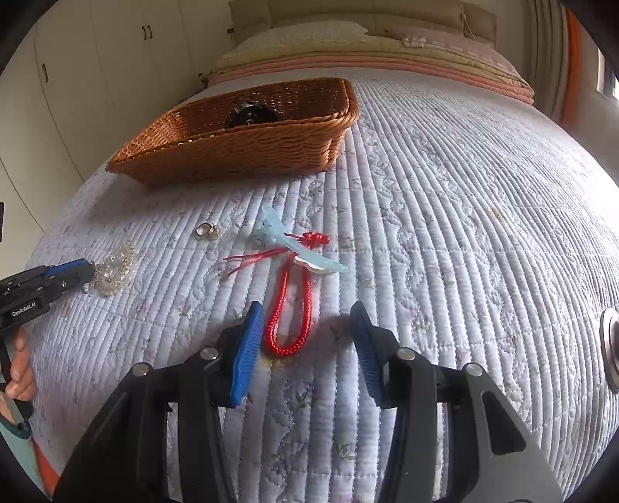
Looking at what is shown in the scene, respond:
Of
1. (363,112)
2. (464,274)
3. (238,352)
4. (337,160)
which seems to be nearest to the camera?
(238,352)

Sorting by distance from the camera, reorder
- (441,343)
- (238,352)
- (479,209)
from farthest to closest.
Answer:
(479,209) > (441,343) > (238,352)

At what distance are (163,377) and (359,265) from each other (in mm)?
122

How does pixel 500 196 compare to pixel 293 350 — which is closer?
pixel 293 350

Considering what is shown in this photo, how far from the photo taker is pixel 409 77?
614mm

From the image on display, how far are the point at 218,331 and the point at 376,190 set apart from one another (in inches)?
6.36

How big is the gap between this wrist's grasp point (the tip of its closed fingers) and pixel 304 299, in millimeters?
11

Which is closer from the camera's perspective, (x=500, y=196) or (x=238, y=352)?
(x=238, y=352)

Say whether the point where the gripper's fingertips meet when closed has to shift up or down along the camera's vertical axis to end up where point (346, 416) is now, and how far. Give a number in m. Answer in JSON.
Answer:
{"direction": "down", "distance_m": 0.041}

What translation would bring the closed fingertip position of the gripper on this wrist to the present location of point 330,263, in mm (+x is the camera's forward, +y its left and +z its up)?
(19, -13, 29)

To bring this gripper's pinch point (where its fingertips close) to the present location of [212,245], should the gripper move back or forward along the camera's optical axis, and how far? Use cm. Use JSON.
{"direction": "forward", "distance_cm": 4.3}

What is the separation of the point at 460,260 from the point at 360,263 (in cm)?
7.1

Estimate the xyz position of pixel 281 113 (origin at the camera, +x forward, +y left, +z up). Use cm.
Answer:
(29.2, 3.7, 19.3)

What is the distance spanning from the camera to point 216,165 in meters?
0.206

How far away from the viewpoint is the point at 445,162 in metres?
0.219

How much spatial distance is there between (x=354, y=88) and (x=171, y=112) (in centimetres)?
40.6

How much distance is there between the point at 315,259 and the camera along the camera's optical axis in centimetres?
14.9

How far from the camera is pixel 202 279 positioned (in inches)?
5.98

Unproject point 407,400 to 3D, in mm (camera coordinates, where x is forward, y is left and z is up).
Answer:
(56, -29, -44)

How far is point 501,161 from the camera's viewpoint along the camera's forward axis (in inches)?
8.68

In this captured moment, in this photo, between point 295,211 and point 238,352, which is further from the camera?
point 295,211

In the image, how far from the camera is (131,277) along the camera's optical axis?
16.1cm

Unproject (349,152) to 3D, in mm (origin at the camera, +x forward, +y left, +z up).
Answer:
(239, -45, 107)

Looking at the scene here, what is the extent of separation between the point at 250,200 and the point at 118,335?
0.159m

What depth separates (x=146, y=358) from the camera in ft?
0.381

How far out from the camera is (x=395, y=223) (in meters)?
0.166

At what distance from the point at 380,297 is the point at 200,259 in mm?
128
